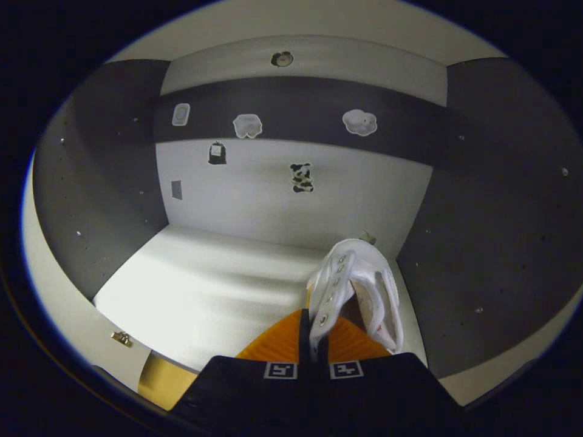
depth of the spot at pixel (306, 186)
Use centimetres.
The estimated depth of the spot at pixel (306, 186) from the camera is 30.2 cm.
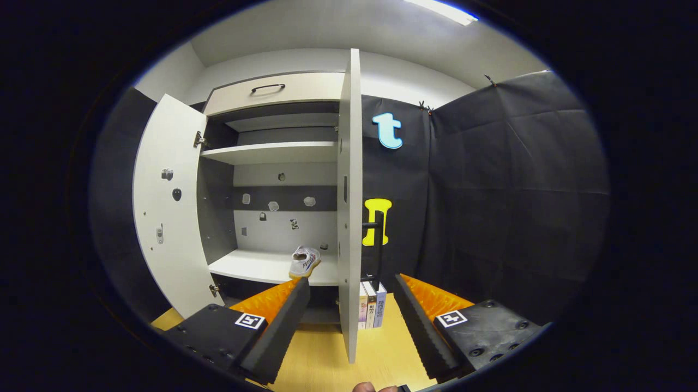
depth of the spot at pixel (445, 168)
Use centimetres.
The estimated depth of the spot at pixel (445, 168) from the camera is 98.3 cm.
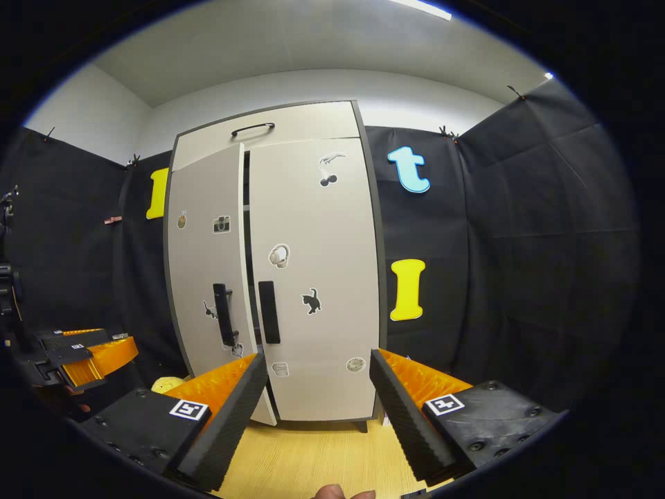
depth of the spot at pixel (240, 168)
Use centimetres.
The estimated depth of the spot at pixel (240, 168) from the camera is 39.2 cm.
